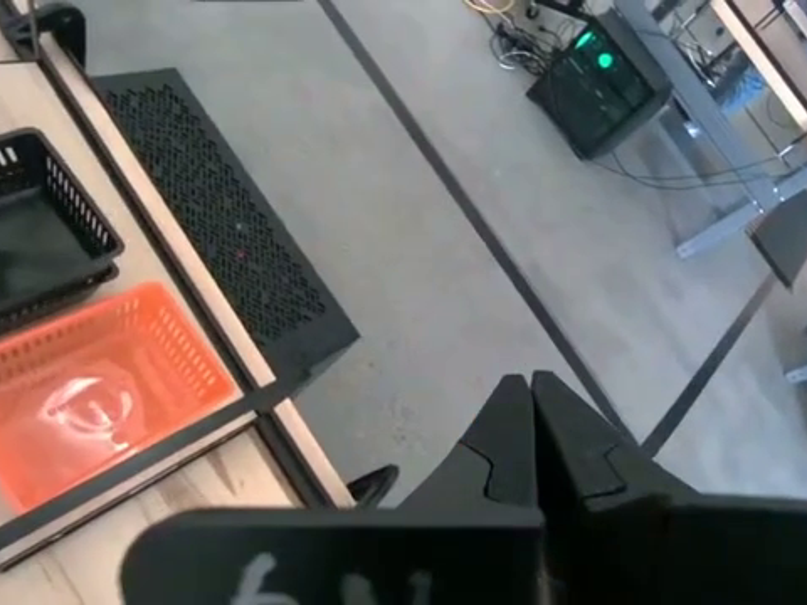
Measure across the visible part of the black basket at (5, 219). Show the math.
Physical size ≈ 14.7 cm
Edge pixels: (21, 130), (21, 321)
Apparent size = 321 - 130 = 191 px
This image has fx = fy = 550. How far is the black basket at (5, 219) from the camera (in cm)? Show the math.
Depth = focal length * physical size / apparent size = 550 * 14.7 / 191 = 42.3 cm
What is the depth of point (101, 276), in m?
0.44
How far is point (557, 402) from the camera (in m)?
0.09
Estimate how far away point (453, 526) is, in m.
0.04
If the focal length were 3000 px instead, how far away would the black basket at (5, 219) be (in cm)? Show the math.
Depth = focal length * physical size / apparent size = 3000 * 14.7 / 191 = 230.9 cm
